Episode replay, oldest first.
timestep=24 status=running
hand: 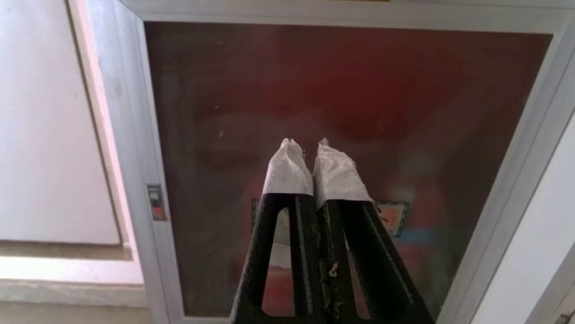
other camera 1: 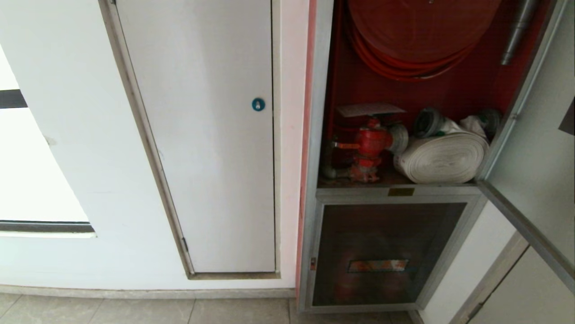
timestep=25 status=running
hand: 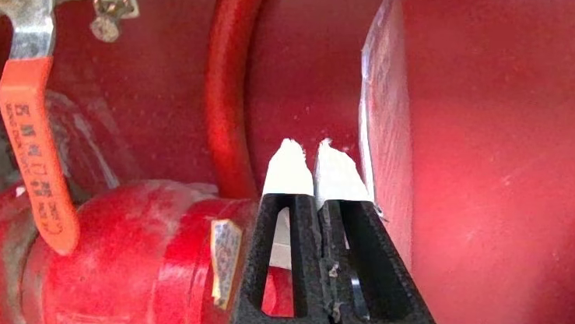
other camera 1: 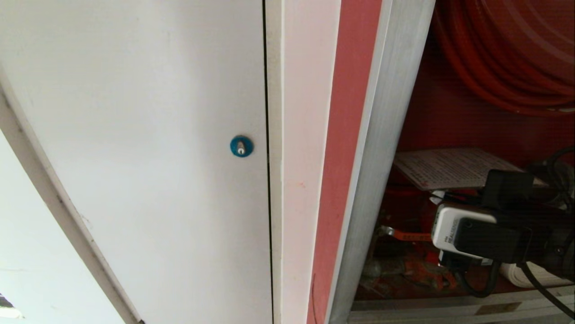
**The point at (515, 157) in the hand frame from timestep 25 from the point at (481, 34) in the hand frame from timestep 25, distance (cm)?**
Best guess: 6.2 centimeters.

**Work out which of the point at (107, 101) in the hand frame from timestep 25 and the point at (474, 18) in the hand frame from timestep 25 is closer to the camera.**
Pretty sure it's the point at (474, 18) in the hand frame from timestep 25.

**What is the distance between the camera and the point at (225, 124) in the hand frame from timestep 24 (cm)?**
The point at (225, 124) in the hand frame from timestep 24 sits about 77.3 centimeters away.

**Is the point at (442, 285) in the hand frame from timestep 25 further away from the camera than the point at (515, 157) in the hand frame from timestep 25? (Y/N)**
Y

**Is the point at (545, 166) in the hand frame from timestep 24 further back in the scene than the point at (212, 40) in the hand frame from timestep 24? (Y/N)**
Y

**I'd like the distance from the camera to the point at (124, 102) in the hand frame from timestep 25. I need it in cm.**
I'd say 29.7 centimeters.

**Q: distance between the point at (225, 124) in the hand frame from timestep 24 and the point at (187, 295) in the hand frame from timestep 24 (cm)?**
Roughly 44.9 centimeters in a straight line.

